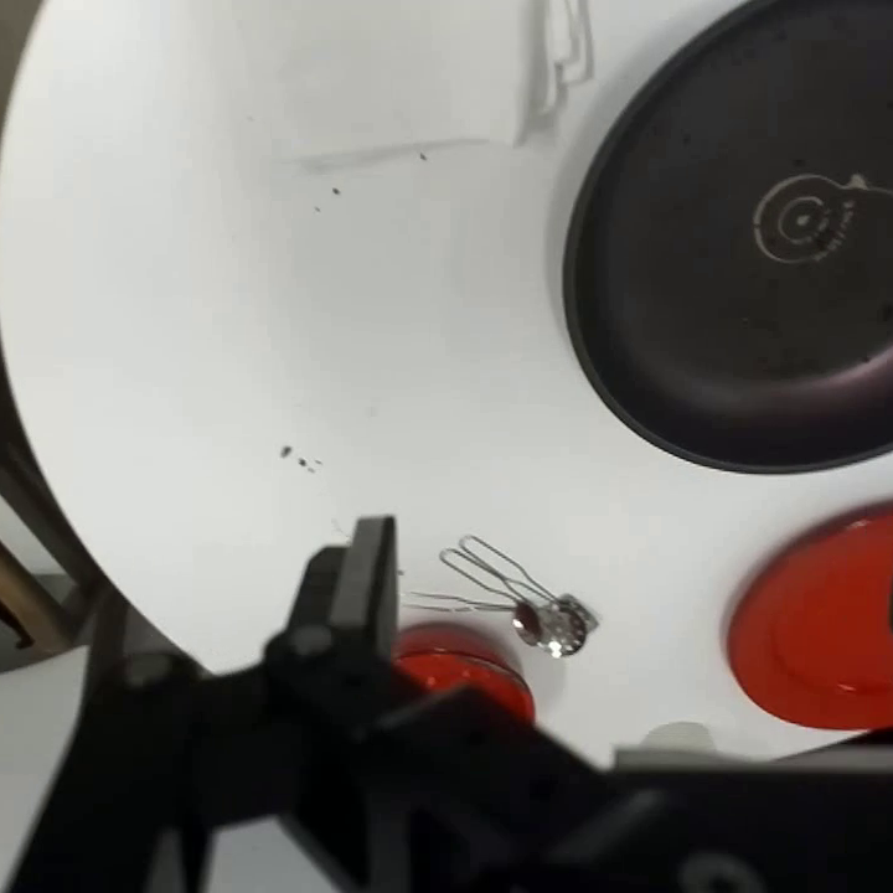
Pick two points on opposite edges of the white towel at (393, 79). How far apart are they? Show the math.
Actual span ≈ 17.9 cm
Opposite edges: (251, 79), (577, 79)
Apparent span = 577 − 251 = 326 px
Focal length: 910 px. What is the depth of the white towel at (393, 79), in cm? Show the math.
Depth = focal length × actual span / apparent span = 910 × 17.9 / 326 = 50.0 cm
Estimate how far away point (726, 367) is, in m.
0.61
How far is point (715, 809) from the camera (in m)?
0.09
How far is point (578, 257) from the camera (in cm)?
52.5
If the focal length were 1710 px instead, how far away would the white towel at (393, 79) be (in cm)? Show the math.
Depth = focal length × actual span / apparent span = 1710 × 17.9 / 326 = 93.9 cm
